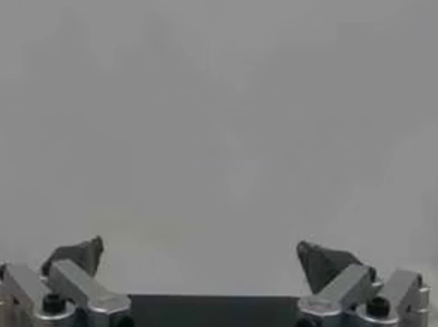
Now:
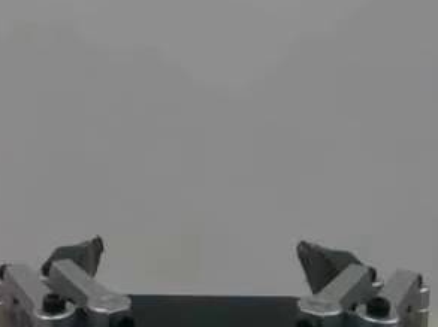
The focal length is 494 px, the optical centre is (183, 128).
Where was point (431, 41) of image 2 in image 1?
[435, 13]
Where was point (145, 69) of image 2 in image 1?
[154, 39]
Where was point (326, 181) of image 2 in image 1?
[329, 150]
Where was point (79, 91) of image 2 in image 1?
[90, 61]
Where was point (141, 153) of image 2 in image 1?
[149, 121]
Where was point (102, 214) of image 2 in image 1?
[111, 180]
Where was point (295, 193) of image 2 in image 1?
[298, 161]
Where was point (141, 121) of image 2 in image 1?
[149, 90]
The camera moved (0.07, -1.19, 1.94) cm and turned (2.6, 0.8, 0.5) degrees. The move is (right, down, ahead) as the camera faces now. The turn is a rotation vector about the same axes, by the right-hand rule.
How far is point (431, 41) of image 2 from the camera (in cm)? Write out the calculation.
Match in image 1: (435, 13)
Lens distortion: small
Without the rotation = (435, 13) rotated by (-2.6, -0.8, -0.5) degrees = (423, 35)
Shift in x = 423 - 431 = -8 px, too small to triangulate
Estimated depth ≈ 63.2 cm
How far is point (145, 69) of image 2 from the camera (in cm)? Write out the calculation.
Match in image 1: (154, 39)
Lens distortion: small
Without the rotation = (154, 39) rotated by (-2.6, -0.8, -0.5) degrees = (147, 62)
Shift in y = 62 - 69 = -7 px, too small to triangulate
Estimated depth ≈ 66.0 cm
